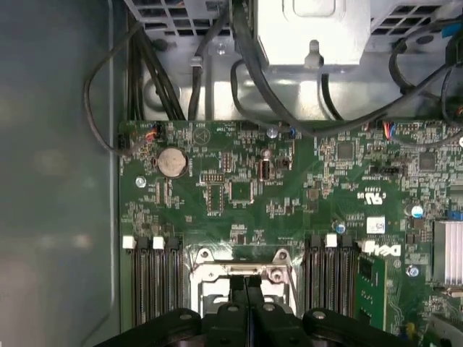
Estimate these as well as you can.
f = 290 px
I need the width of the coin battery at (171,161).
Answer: 0.8 inches
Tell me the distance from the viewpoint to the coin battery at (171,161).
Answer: 7.9 inches
